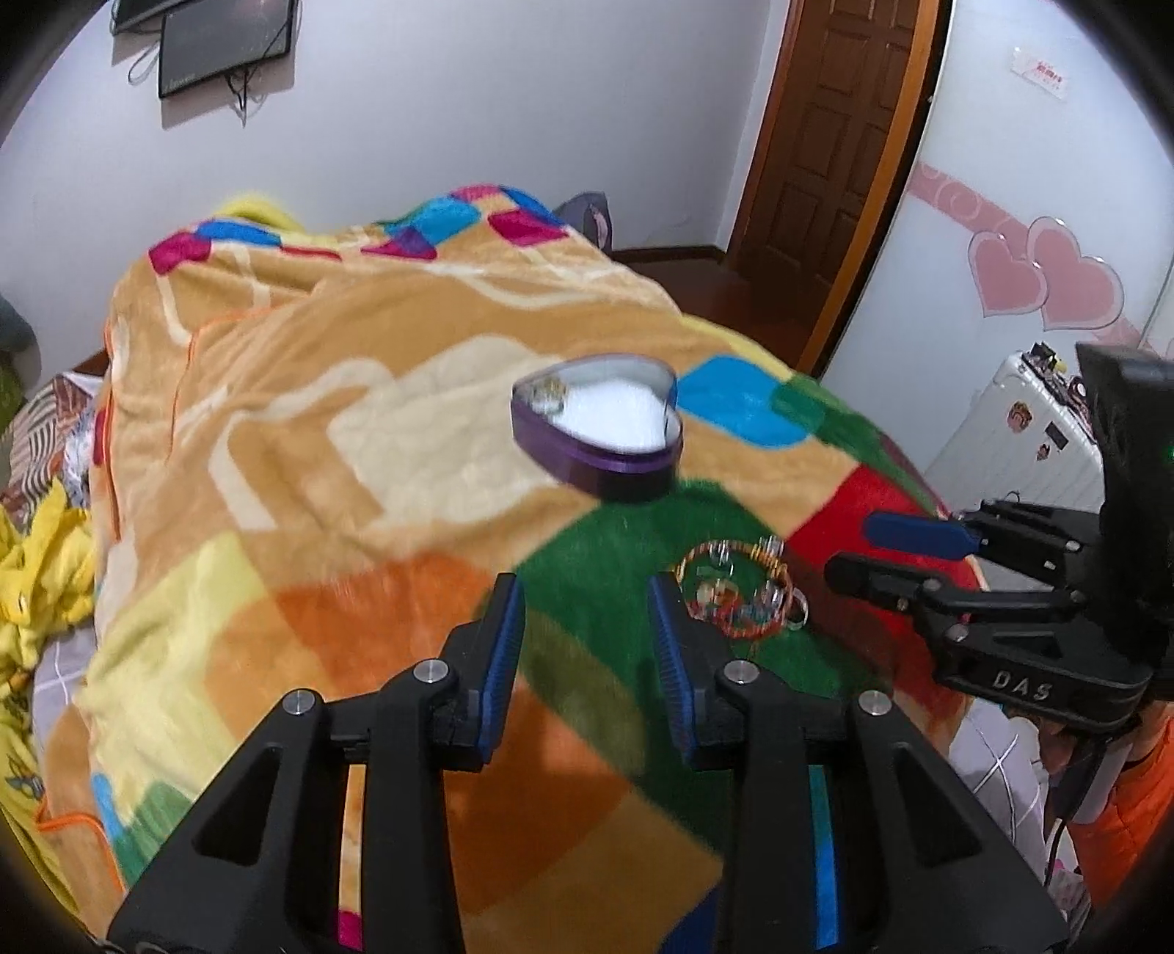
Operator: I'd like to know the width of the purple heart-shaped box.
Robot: 0.092 m
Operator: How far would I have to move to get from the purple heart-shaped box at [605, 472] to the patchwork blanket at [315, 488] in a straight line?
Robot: 0.158 m
